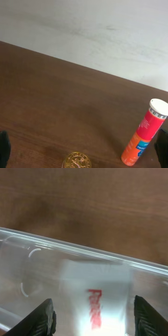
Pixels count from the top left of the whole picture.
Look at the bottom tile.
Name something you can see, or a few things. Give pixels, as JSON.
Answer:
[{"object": "white packet", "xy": [95, 301]}]

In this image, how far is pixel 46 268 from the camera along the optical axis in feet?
1.00

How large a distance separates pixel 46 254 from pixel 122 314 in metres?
0.18

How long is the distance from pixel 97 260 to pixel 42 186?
0.679 feet

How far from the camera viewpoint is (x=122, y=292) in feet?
0.86

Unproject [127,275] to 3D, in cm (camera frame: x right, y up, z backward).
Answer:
(7.6, -4.2, -26.5)

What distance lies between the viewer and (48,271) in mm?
303

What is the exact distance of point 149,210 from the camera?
10.61 inches

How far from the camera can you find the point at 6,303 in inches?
12.58

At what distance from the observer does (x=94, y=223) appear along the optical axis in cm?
29.2

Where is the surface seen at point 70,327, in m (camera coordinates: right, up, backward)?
(-0.025, -0.140, -0.281)

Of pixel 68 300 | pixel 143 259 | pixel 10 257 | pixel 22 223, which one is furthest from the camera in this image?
pixel 22 223

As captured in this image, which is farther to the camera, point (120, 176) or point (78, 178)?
point (78, 178)

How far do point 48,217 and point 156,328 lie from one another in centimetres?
29.5

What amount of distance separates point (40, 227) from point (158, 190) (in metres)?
0.24

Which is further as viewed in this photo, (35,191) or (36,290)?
(35,191)

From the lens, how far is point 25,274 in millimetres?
316

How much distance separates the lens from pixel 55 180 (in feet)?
1.07
